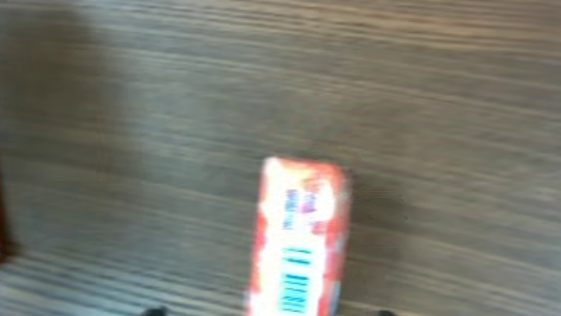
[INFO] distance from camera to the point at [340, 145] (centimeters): 20.7
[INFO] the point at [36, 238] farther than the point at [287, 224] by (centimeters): 7.7
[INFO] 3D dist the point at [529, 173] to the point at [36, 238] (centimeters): 24.0
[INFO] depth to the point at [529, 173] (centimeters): 19.3
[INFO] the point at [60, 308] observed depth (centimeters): 23.0
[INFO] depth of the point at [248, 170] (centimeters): 21.4
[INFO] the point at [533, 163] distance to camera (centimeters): 19.2
